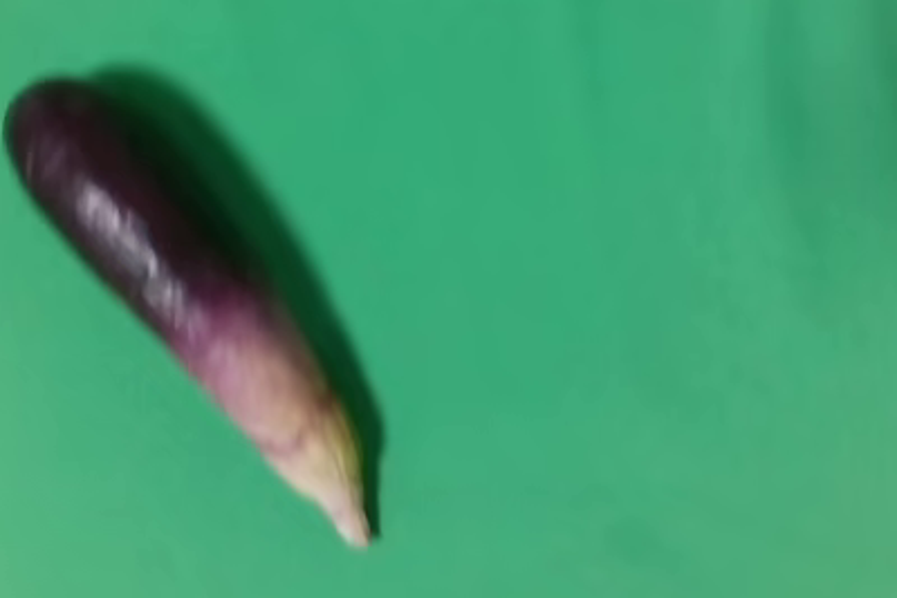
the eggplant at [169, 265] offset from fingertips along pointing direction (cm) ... 24
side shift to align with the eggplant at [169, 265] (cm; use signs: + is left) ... 7
